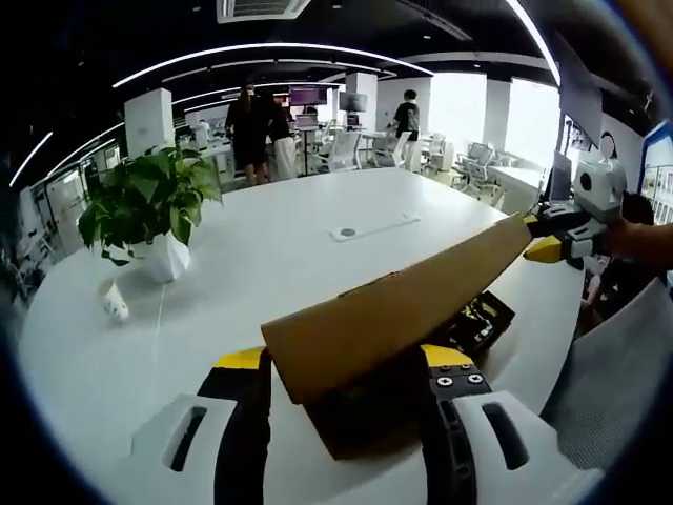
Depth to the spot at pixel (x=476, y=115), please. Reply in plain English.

Its depth is about 3.85 metres.

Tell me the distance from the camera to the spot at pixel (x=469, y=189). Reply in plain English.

The spot at pixel (x=469, y=189) sits about 3.49 metres away.

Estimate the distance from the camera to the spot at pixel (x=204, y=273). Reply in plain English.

0.45 metres or so.

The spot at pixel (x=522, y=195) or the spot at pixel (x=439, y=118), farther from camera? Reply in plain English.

My answer is the spot at pixel (x=439, y=118).

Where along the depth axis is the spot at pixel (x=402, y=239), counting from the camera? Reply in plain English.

0.58 metres from the camera.

